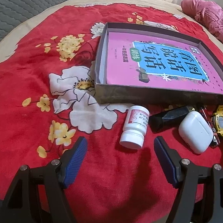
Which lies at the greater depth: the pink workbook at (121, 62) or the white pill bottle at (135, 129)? The pink workbook lies farther out.
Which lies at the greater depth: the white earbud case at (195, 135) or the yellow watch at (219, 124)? The yellow watch lies farther out.
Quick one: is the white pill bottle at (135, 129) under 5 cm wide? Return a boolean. True
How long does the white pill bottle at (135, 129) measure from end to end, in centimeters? Probably 5.0 cm.
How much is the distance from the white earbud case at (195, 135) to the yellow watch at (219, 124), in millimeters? It comes to 83 mm.
